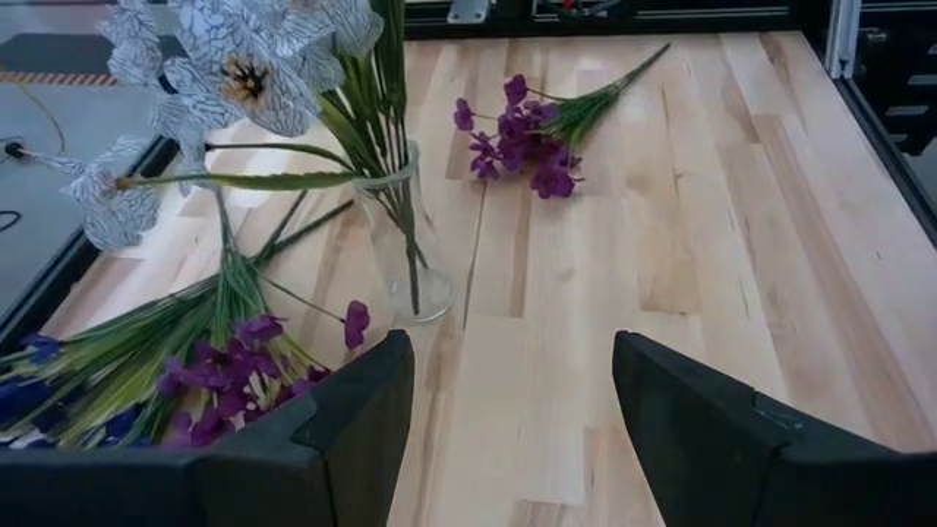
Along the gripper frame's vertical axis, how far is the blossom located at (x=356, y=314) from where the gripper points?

9.6 centimetres down

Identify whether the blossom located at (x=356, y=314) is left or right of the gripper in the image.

left

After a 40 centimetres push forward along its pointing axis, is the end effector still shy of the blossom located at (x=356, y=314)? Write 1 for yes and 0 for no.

0

